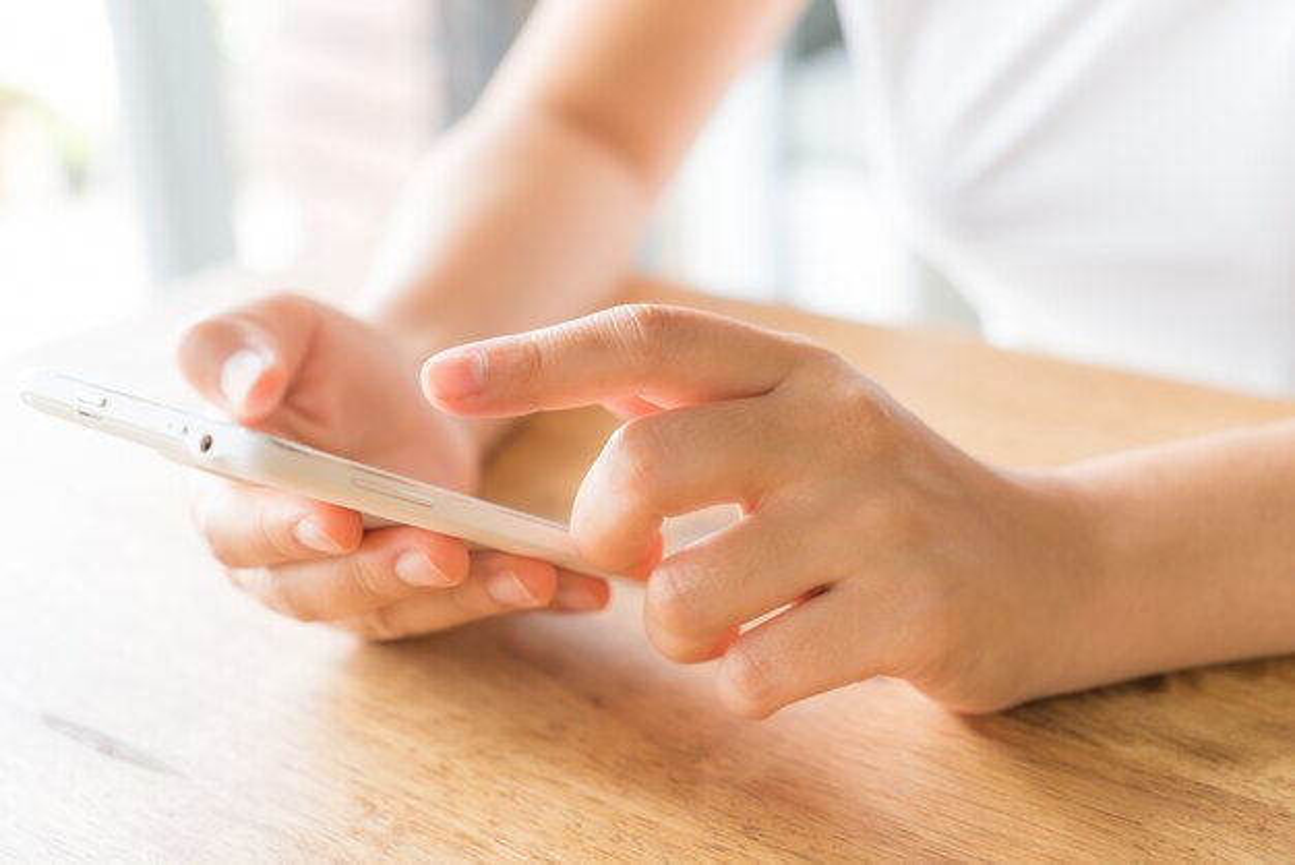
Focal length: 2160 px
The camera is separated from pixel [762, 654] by 480 mm.
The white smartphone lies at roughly 462 mm from the camera.
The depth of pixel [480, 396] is 468 mm.
